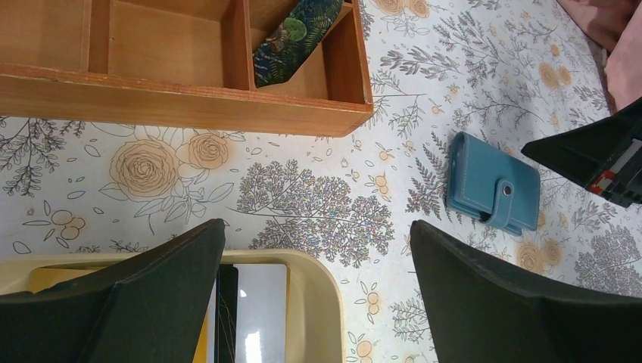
### Determine if the dark blue-green leaf-patterned necktie near (282, 53) sits right or left of the orange wooden divided tray near (141, 62) in the picture.
right

### What horizontal direction in the frame should the card holder near (493, 181) be shifted so that it lines up with the gripper?
left

### Relative to the photo, should the dark blue-green leaf-patterned necktie near (282, 53) be pushed down or up so it arrives at the card holder near (493, 181)?
down

### Would the fingertips overshoot the level of the dark blue-green leaf-patterned necktie near (282, 53) were the gripper moved 30 cm forward along its axis?
yes

### can you tell me if the card holder near (493, 181) is down or up from the orange wooden divided tray near (141, 62) in the picture?
down

